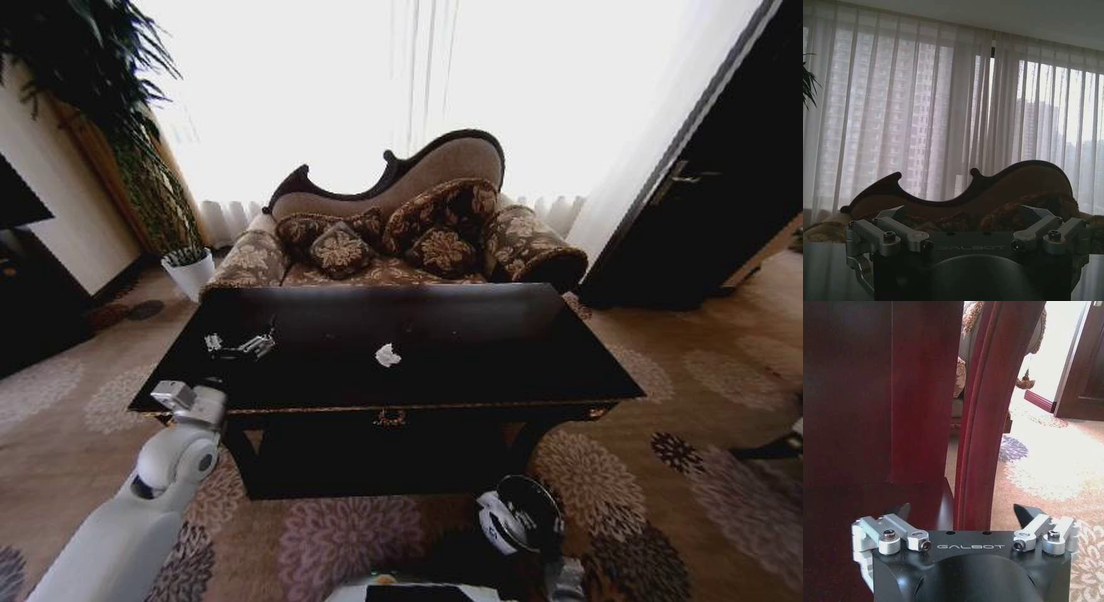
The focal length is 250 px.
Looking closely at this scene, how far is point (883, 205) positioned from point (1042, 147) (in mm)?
1683

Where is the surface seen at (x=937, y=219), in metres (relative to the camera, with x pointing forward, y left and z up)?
(1.514, 0.096, -0.427)

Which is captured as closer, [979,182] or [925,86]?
[979,182]

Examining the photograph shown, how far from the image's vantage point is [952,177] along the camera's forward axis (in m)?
2.299

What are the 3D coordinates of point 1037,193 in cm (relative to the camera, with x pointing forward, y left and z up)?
(161.0, -54.5, -27.6)

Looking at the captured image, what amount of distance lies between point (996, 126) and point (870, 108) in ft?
3.858

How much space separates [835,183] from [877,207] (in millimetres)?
791

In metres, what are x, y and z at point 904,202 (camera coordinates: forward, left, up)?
(1.622, 0.326, -0.346)

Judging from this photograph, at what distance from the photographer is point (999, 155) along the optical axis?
7.890ft

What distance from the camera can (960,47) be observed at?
236.9cm

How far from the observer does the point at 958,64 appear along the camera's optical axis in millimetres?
2361

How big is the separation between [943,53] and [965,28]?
1.090ft

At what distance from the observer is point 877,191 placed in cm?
161.8

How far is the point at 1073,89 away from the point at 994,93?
0.868 meters

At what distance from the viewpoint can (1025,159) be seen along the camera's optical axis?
2.436m

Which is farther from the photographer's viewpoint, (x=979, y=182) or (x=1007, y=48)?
(x=1007, y=48)

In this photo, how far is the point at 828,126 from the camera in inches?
83.47

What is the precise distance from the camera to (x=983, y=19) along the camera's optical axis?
6.824ft

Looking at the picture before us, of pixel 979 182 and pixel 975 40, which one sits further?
pixel 975 40

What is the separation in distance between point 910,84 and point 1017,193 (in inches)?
53.20

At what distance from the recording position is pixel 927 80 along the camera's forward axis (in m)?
2.297
